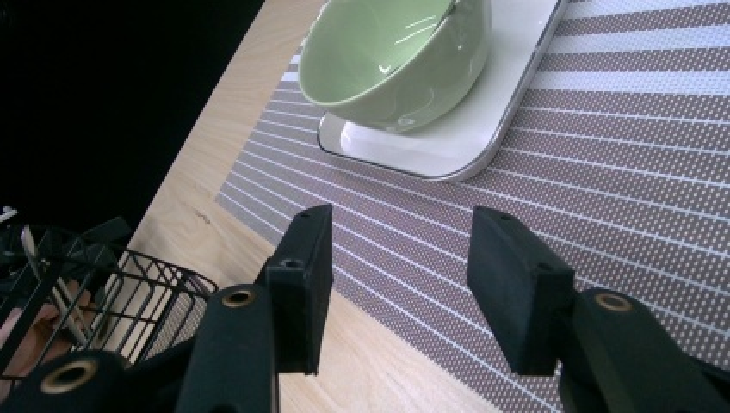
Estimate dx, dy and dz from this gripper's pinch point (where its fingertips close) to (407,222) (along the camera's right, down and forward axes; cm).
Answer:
(1.7, 0.3, 11.2)

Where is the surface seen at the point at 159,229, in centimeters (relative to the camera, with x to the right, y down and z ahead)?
(-26.5, 3.0, 48.2)

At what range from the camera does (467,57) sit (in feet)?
0.634

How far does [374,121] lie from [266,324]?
0.164 m

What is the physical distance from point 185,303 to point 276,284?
0.323m

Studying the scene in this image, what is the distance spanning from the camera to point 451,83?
0.650 feet

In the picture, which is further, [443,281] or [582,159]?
[443,281]

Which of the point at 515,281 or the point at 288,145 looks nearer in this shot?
the point at 515,281

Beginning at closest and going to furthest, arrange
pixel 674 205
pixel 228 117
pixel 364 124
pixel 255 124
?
pixel 674 205 → pixel 364 124 → pixel 255 124 → pixel 228 117

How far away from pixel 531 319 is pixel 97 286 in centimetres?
57.3

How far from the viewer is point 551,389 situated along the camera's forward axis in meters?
0.145

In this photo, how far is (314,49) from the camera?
0.246 metres

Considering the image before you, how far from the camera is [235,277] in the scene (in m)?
0.321

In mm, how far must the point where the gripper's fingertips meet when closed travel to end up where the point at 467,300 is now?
90

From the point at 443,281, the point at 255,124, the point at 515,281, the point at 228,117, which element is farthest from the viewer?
the point at 228,117

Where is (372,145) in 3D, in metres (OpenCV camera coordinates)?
(0.006, -0.043, 0.267)

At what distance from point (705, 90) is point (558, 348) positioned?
14.9 centimetres

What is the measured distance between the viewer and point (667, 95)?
0.527 ft

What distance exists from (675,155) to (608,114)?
3.5cm

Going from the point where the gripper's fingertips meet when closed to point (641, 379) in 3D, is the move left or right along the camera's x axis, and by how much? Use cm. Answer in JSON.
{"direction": "right", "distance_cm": 3.0}

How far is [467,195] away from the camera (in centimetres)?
20.5

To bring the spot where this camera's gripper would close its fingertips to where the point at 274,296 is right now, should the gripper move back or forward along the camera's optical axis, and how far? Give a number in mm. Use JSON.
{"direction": "back", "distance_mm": 38}

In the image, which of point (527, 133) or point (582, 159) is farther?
point (527, 133)

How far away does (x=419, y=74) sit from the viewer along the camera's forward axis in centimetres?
18.0

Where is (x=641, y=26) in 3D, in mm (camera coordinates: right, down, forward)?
(134, -87, 180)

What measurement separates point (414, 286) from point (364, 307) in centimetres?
3.5

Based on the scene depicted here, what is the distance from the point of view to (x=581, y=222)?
0.163m
